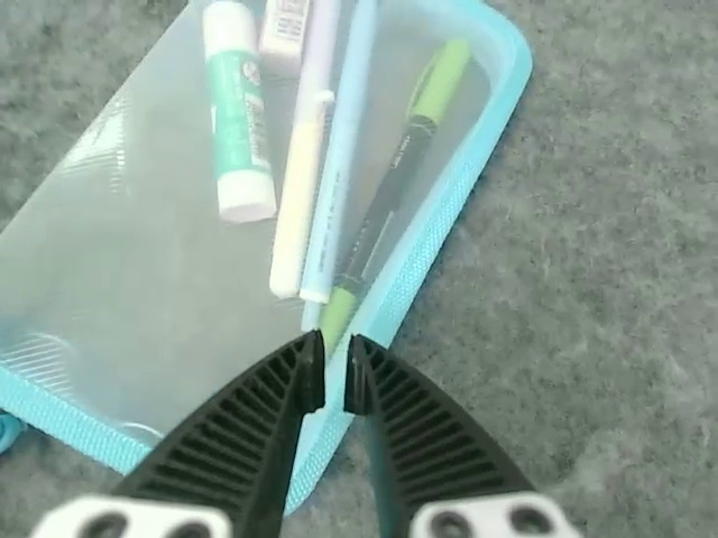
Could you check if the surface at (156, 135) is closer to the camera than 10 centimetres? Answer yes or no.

No.

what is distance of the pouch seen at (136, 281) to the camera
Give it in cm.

18.6 centimetres.

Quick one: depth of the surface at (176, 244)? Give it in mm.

191 millimetres.

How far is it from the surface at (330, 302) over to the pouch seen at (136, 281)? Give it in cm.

7.1 centimetres.

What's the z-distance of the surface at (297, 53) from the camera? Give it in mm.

215 millimetres.

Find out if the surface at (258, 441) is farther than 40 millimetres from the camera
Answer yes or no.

Yes.

